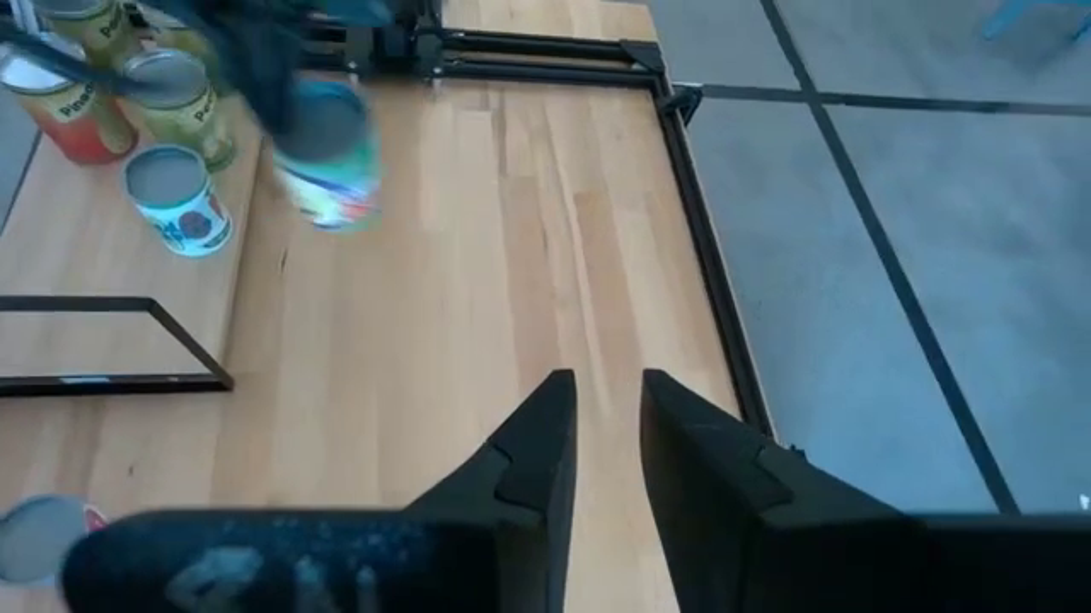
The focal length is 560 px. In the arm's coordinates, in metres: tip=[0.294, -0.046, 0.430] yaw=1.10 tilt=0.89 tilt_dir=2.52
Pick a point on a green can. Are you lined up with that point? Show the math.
Green can: at (328, 152)
Where the gripper would land if it went straight down: (464, 565)
Error right in the image ~ -0.115 m
Error up in the image ~ 0.205 m
Image right, in the arm's axes = (cos(yaw), sin(yaw)) = (cos(1.10), sin(1.10)) = (0.454, 0.891)
Image up, in the arm's axes = (-sin(yaw), cos(yaw)) = (-0.891, 0.454)
Move = error right * image right + error up * image up = -0.115 * (0.454, 0.891) + 0.205 * (-0.891, 0.454) = (-0.235, -0.009) m
Target = tip + move = (0.294, -0.046) + (-0.235, -0.009) = (0.059, -0.055) m
Length of the move = sqrt((-0.235)**2 + (-0.009)**2) = 0.235 m
Lined up (within 0.02 m)? 0.235 >= 0.02, so no
